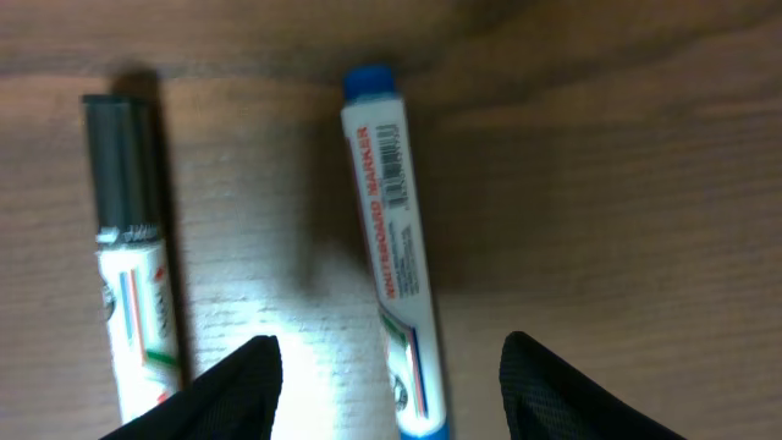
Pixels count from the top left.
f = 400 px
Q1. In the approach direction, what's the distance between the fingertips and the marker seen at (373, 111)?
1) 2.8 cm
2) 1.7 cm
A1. 1)

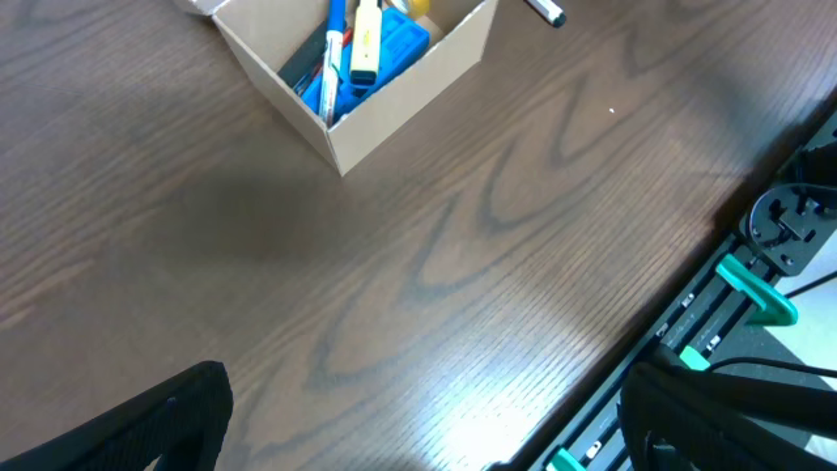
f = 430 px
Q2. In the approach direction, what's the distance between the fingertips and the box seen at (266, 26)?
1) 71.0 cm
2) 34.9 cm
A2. 2)

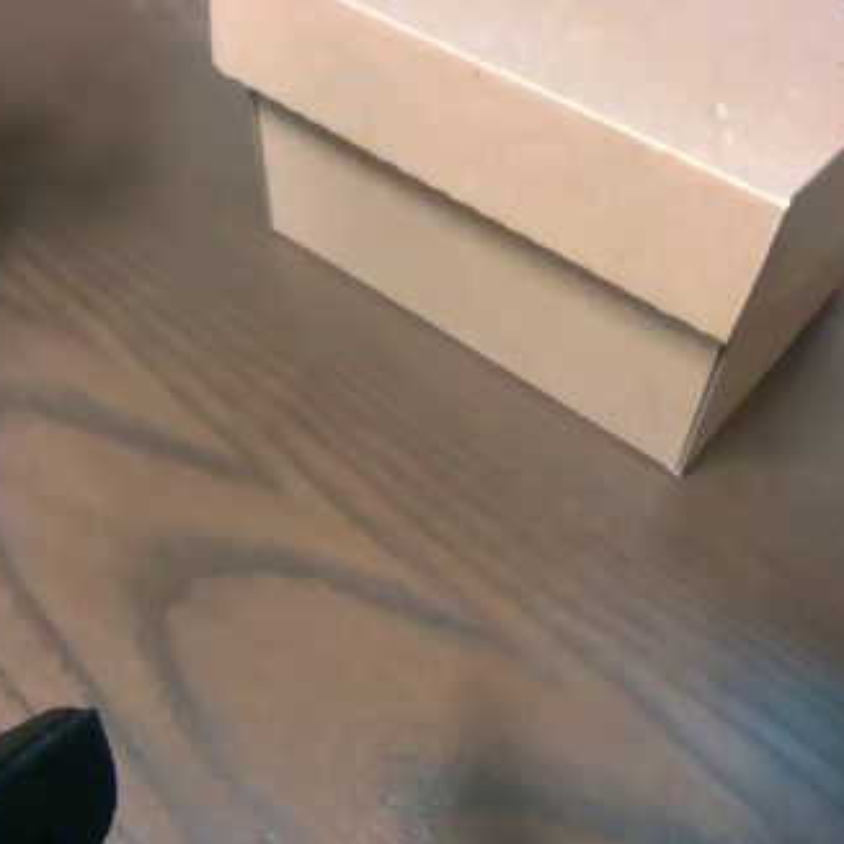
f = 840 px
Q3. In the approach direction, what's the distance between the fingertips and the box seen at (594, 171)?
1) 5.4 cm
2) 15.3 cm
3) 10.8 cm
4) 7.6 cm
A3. 2)

